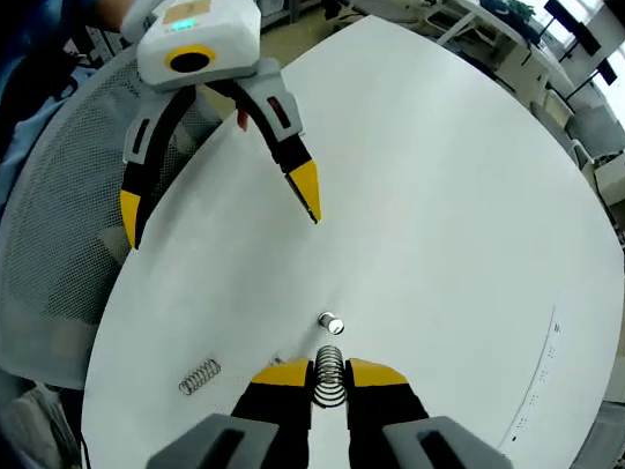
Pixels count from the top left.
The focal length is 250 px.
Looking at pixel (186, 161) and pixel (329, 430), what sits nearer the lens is pixel (329, 430).
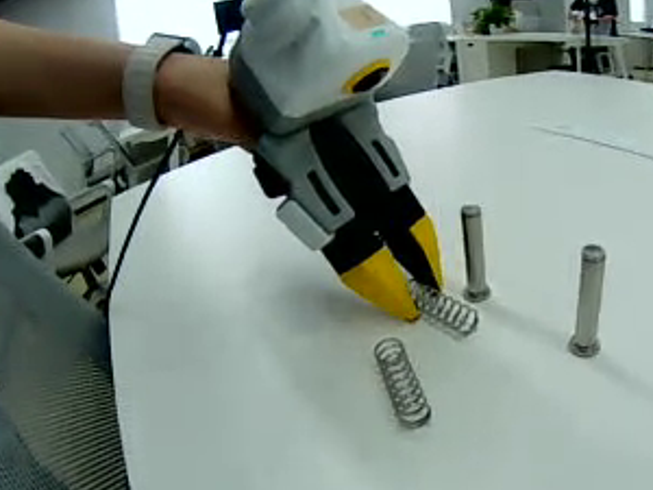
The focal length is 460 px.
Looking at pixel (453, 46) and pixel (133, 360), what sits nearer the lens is pixel (133, 360).
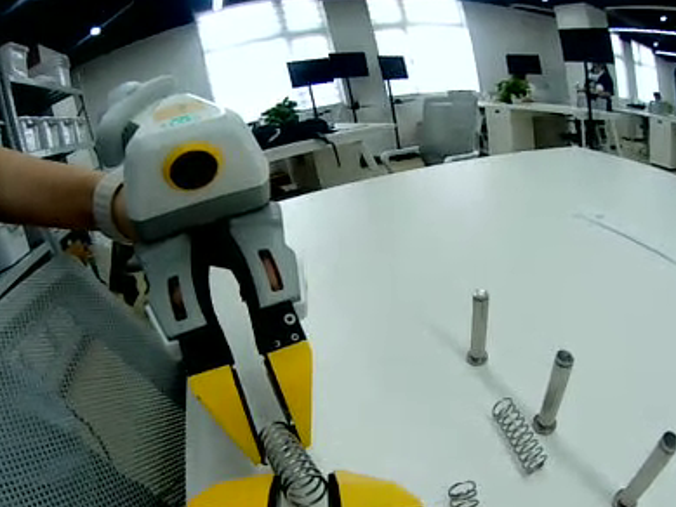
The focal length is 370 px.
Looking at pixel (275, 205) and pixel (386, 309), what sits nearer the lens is pixel (275, 205).
